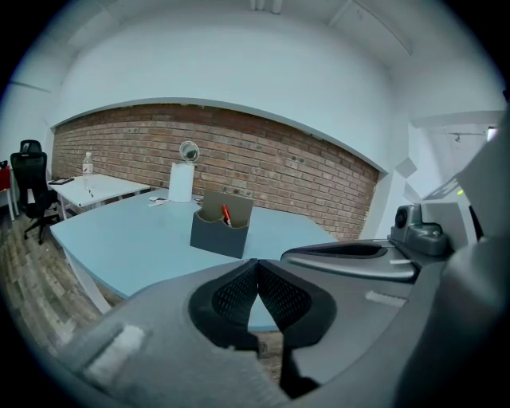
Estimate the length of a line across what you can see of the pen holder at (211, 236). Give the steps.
Physical size ~ 15.6 cm
Edges: (192, 217), (248, 229)
Size in the image = sqrt((248 - 192)**2 + (229 - 217)**2) = 57 px
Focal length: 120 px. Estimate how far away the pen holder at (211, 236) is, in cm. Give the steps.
Distance from the camera = focal length * physical size / size in the image = 120 * 15.6 / 57 = 32.8 cm
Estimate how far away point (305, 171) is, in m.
0.907
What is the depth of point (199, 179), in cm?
83.1
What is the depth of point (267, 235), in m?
0.498
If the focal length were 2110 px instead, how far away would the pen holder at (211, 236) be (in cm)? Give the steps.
Distance from the camera = focal length * physical size / size in the image = 2110 * 15.6 / 57 = 577.5 cm
